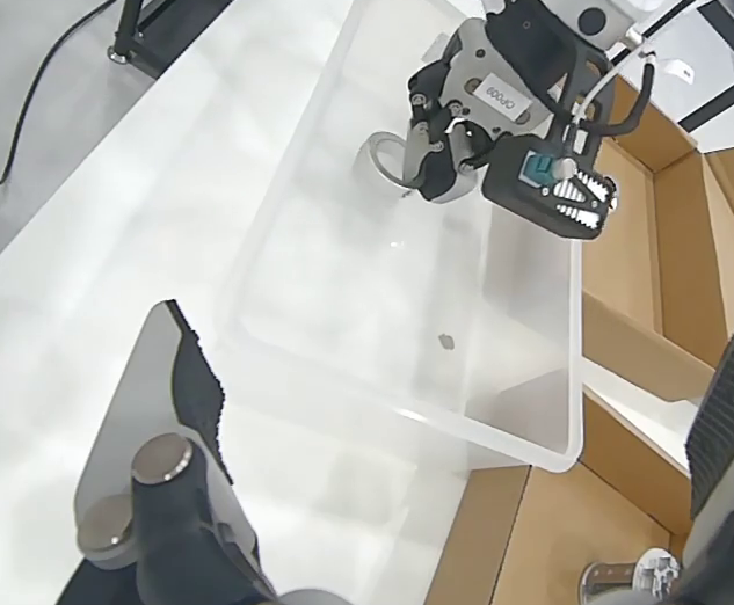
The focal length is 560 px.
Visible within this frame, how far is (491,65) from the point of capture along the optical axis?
292 millimetres

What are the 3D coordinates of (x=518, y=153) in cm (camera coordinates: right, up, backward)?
(7.5, 7.2, -27.1)

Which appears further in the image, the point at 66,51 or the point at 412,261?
the point at 66,51

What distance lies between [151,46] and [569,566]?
3.742ft

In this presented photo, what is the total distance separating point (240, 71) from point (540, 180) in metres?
0.223

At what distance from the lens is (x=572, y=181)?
0.272m

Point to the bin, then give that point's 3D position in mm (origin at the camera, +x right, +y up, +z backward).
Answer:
(568, 373), at (105, -42, -287)

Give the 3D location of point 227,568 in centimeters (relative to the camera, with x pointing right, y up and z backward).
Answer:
(-1.6, -3.2, -7.4)

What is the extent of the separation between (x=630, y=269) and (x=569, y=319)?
255 millimetres

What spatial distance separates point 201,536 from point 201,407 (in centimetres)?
3.2

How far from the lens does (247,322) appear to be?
32.6cm

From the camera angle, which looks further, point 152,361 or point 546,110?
point 546,110

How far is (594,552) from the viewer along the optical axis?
0.374 m

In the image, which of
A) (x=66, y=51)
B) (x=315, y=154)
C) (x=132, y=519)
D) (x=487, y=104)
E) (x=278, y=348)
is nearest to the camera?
(x=132, y=519)

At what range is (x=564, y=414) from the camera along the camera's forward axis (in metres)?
0.279

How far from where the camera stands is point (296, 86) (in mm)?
397

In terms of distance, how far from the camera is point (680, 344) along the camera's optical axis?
0.489m

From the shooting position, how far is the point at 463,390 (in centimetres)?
36.4
